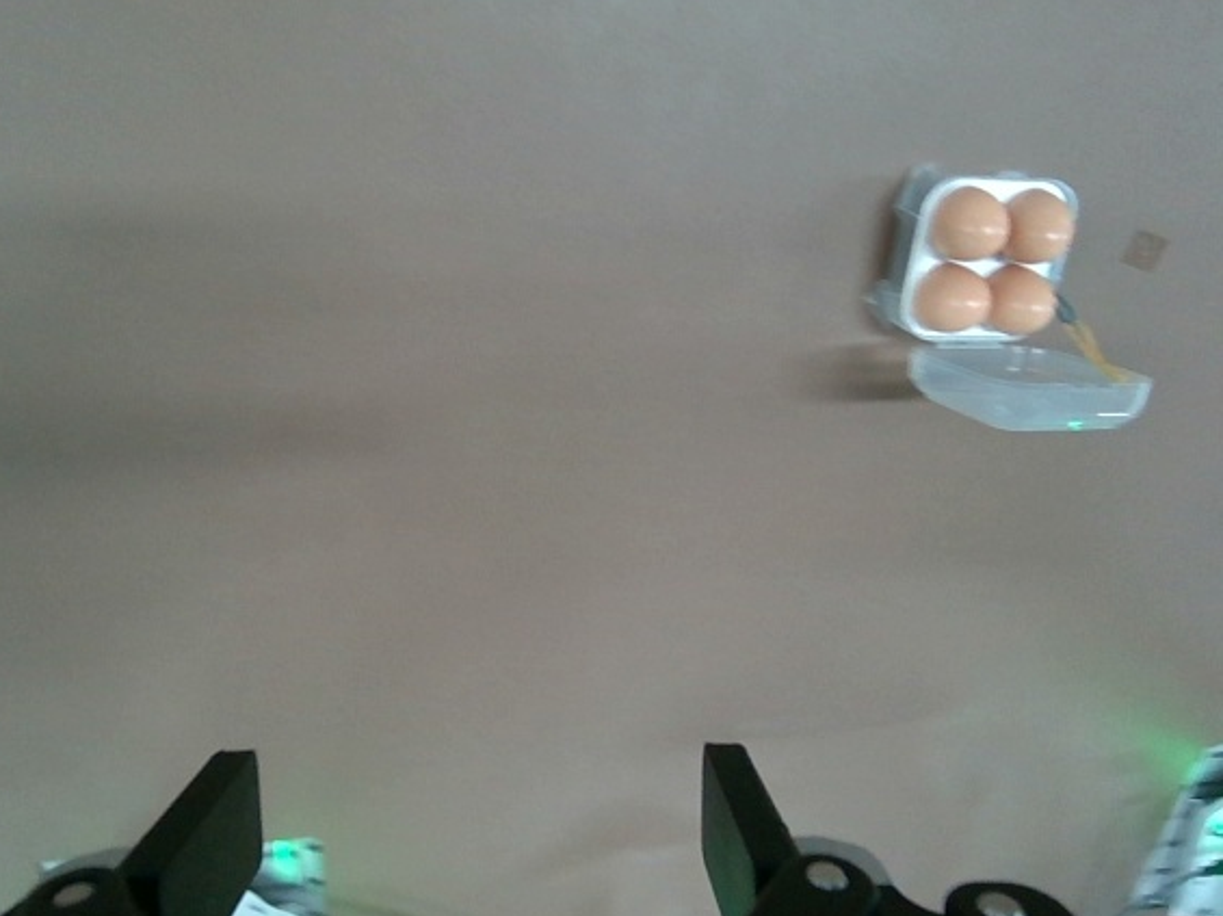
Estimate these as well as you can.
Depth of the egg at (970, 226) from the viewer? 19.1 in
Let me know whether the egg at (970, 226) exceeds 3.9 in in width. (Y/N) N
